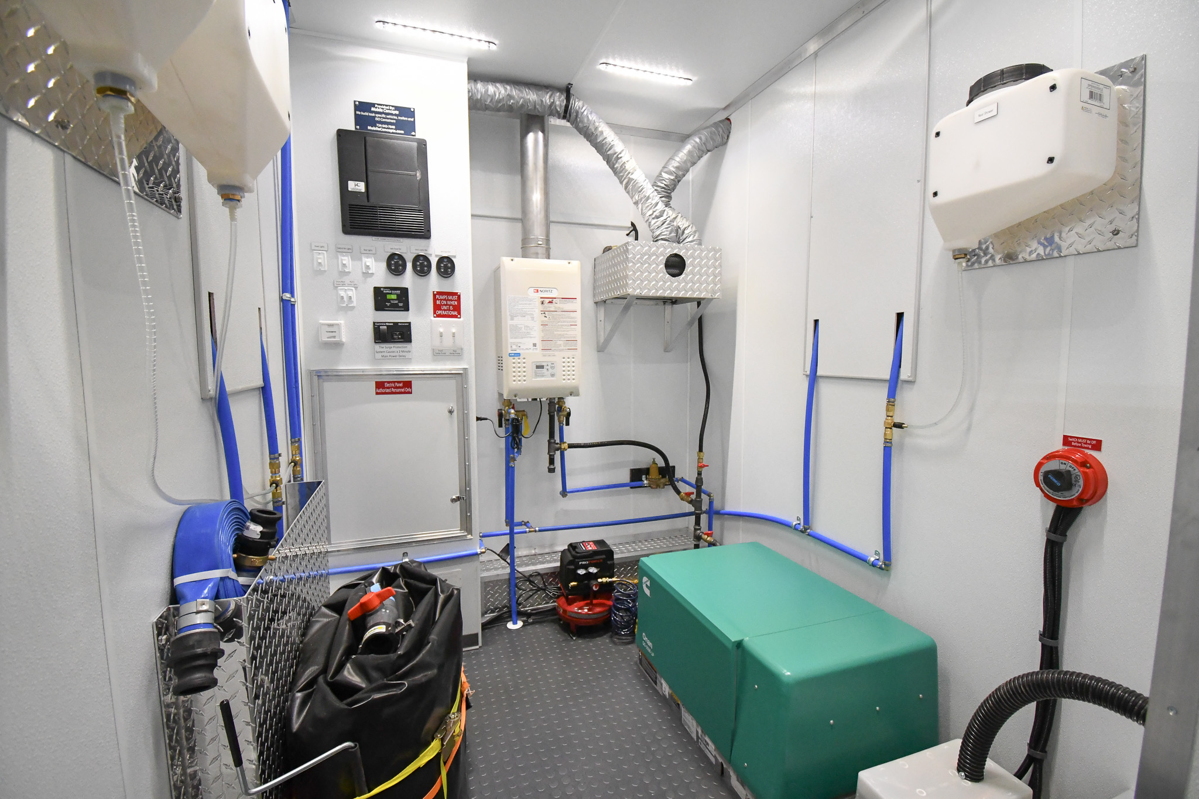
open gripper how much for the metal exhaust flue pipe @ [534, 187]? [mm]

In reality, the metal exhaust flue pipe @ [534, 187] is 103 mm wide.

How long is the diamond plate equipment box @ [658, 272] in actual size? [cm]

In the real world, the longest dimension of the diamond plate equipment box @ [658, 272] is about 49.7 cm.

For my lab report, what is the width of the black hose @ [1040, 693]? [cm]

The width across the black hose @ [1040, 693] works out to 5.7 cm.

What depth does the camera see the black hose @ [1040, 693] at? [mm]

The z-distance from the camera to the black hose @ [1040, 693] is 1165 mm.

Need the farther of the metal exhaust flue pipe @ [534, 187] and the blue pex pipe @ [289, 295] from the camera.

Out of the metal exhaust flue pipe @ [534, 187] and the blue pex pipe @ [289, 295], the one further from the camera is the metal exhaust flue pipe.

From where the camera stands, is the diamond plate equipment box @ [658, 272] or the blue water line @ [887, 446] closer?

Depth-wise, of the diamond plate equipment box @ [658, 272] and the blue water line @ [887, 446], the nearer is the blue water line.

